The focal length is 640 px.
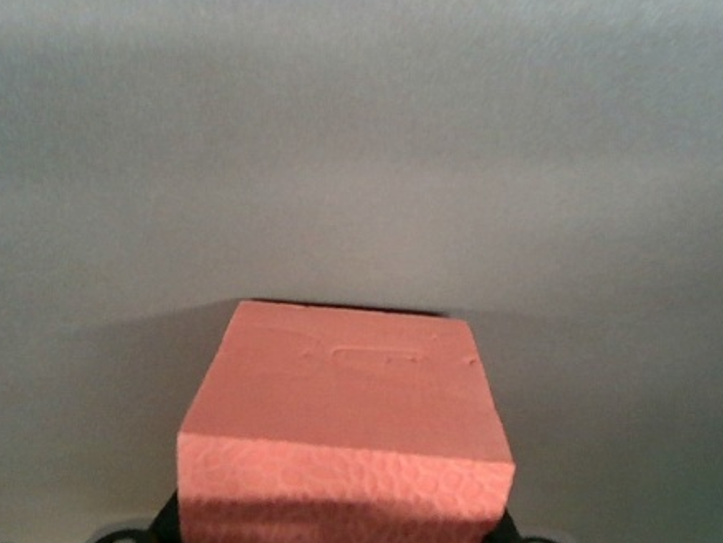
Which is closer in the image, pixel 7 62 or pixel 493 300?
pixel 7 62

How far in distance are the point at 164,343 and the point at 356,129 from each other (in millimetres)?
75

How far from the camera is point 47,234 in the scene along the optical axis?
0.517 feet

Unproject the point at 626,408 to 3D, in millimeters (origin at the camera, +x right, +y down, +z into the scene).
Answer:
(79, 41, 189)

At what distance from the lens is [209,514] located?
0.115m

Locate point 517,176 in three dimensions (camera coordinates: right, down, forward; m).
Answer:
(0.039, -0.024, 0.159)

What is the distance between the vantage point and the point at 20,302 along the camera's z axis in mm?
164

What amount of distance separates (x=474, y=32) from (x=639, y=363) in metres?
0.105

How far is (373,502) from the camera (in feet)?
0.375

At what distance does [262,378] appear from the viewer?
128 millimetres

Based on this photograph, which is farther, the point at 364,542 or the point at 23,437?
the point at 23,437

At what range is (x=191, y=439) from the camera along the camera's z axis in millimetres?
109

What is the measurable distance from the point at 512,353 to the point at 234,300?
78mm

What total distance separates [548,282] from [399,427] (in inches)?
2.87

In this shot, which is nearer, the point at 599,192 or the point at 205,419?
the point at 205,419

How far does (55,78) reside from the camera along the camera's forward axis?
0.144 m

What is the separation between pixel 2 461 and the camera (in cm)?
18.1

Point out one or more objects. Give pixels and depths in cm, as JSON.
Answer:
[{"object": "orange block", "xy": [343, 482], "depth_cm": 11.3}]
